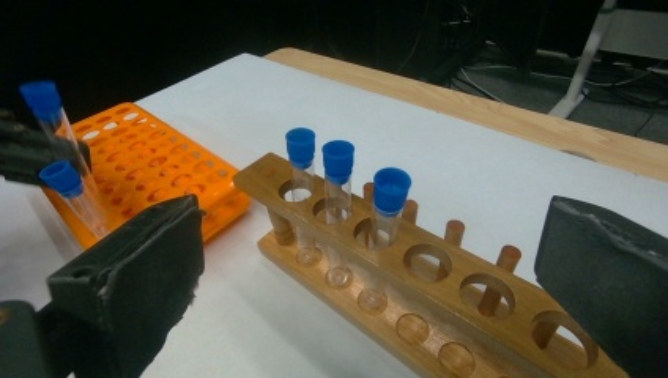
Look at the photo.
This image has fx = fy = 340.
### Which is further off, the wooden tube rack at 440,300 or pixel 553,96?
Pixel 553,96.

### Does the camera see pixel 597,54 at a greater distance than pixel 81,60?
Yes.

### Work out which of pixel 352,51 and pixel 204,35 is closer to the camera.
Pixel 204,35.

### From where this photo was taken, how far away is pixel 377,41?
Roughly 1.52 meters.

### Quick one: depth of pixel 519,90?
Roughly 1.69 meters.

